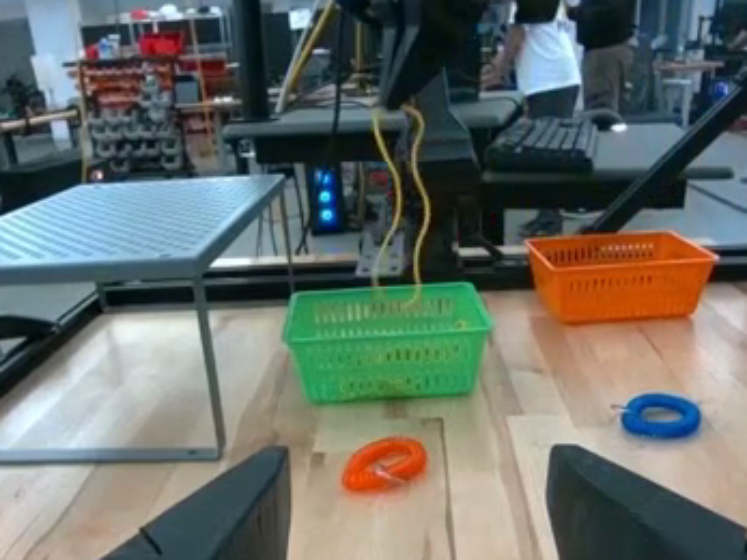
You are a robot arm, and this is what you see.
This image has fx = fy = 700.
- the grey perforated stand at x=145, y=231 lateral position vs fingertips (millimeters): 159 to the left
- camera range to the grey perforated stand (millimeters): 480
